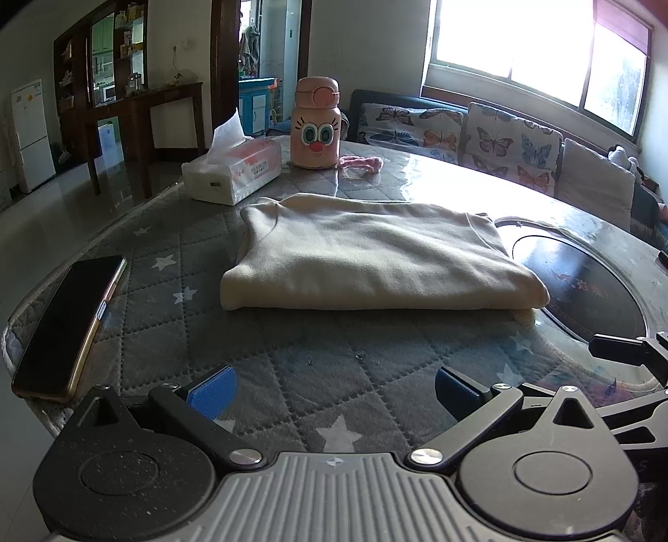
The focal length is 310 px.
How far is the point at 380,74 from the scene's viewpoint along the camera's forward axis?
1638 mm

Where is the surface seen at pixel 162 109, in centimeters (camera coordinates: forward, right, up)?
(216.0, -160.8, 168.4)

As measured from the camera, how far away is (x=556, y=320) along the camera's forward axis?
0.247 m

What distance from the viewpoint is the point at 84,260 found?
0.247 meters

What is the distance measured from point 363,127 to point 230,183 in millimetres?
1602

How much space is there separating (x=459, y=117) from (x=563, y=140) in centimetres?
69.5

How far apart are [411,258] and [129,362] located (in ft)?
0.783

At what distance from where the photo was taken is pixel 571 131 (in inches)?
70.26

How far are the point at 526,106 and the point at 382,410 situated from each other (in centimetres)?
276.6

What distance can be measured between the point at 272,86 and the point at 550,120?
3.025 metres

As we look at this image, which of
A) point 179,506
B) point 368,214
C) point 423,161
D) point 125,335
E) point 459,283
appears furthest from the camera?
point 423,161

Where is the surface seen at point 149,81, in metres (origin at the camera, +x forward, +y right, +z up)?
(2.007, -1.763, 1.986)

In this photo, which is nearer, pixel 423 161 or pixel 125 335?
pixel 125 335

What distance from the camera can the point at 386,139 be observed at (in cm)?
154.9

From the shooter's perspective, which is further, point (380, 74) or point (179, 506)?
point (380, 74)

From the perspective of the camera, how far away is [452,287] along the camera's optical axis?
0.238 meters

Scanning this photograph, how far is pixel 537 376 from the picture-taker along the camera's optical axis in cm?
19.7

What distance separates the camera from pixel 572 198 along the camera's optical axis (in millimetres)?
1417

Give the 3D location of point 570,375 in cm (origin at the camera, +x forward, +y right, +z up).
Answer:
(19.6, 19.3, -6.9)

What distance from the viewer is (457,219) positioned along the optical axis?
324 millimetres

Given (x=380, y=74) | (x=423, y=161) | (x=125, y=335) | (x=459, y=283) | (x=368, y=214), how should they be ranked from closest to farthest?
1. (x=125, y=335)
2. (x=459, y=283)
3. (x=368, y=214)
4. (x=423, y=161)
5. (x=380, y=74)

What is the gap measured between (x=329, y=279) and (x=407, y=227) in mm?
119

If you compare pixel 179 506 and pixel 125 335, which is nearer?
pixel 179 506
